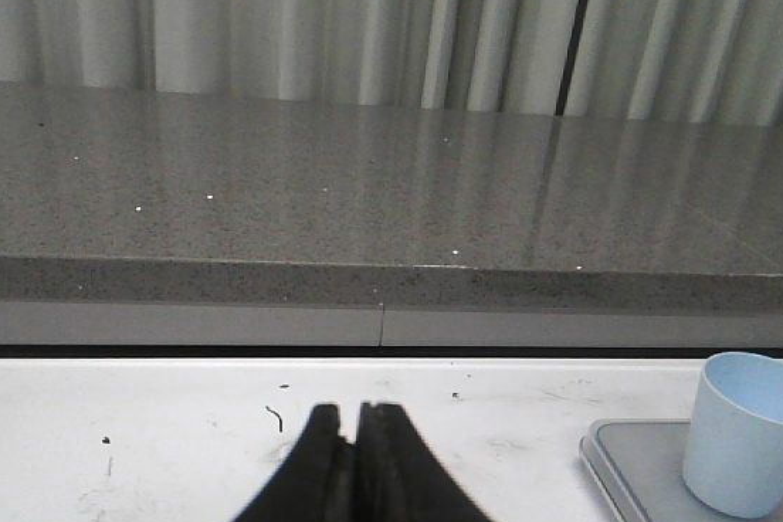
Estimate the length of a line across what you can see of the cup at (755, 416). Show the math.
Actual span ~ 10.0 cm
Endpoints: (736, 515), (767, 358)
Apparent span = sqrt((767 - 736)**2 + (515 - 358)**2) = 160 px
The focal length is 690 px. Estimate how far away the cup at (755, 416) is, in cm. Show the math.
Depth = focal length * actual span / apparent span = 690 * 10.0 / 160 = 43.1 cm
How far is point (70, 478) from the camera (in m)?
0.47
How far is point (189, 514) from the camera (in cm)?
45.5
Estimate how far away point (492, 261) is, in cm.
61.4
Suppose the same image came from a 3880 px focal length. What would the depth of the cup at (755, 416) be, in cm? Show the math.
Depth = focal length * actual span / apparent span = 3880 * 10.0 / 160 = 242.5 cm
